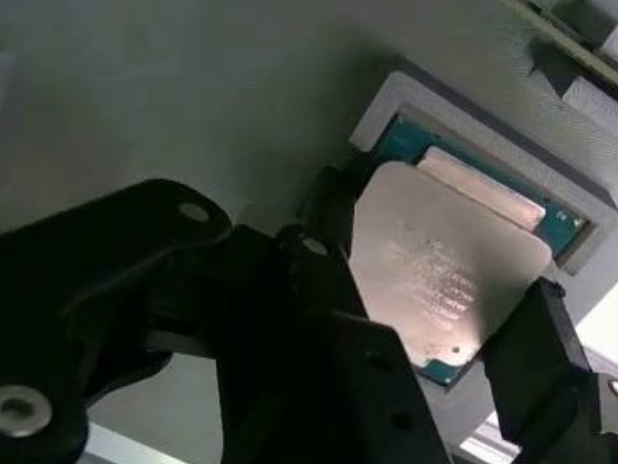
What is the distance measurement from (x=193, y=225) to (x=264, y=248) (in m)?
0.017

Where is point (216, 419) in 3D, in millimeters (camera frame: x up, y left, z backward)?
(-54, 26, -192)

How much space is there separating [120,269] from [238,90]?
0.066m

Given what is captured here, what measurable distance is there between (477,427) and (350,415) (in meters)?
0.121

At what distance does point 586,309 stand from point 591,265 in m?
0.014

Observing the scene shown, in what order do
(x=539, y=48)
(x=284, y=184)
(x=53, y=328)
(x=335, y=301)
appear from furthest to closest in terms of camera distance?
(x=284, y=184)
(x=539, y=48)
(x=335, y=301)
(x=53, y=328)

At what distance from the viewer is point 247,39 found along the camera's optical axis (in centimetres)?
14.1

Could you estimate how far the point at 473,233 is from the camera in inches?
5.44

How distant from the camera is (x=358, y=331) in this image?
3.61 inches

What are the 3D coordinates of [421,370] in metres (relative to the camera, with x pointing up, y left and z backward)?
(-0.033, -0.027, -0.157)

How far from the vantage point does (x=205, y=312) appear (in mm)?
109

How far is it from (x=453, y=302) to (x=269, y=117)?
57mm

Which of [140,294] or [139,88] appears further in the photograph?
[139,88]

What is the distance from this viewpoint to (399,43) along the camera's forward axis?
5.40 inches

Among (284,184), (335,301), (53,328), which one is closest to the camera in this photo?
(53,328)

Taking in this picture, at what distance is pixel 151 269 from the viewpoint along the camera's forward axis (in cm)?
9.6

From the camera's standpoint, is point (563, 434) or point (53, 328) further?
point (563, 434)

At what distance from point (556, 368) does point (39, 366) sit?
0.291 feet

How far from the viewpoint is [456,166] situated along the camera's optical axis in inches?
5.26

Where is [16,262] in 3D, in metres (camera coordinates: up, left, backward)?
(-0.004, 0.036, -0.087)

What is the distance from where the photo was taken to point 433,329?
0.494 ft

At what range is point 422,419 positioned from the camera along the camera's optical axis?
0.080 meters
